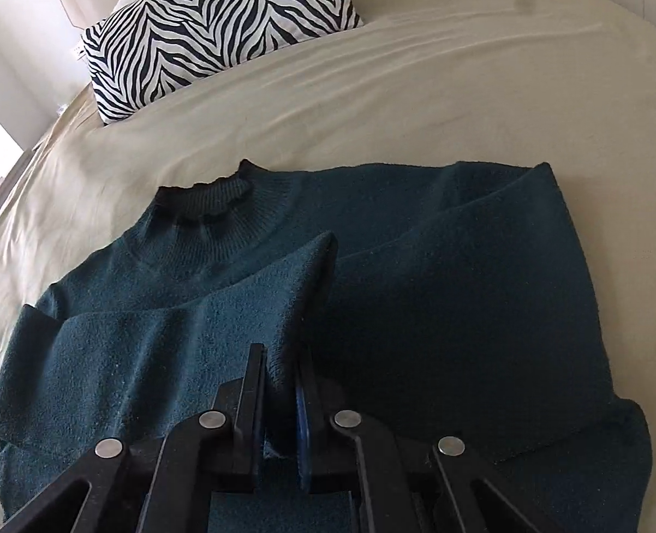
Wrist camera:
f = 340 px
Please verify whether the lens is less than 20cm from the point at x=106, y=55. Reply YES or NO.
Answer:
NO
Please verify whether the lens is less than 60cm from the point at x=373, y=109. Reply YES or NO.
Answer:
YES
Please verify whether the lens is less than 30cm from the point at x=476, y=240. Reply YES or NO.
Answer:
YES
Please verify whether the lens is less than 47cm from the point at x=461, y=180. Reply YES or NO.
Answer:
YES
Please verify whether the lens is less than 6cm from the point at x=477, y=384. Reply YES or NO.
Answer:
NO
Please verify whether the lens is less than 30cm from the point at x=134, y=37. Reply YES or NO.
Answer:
NO
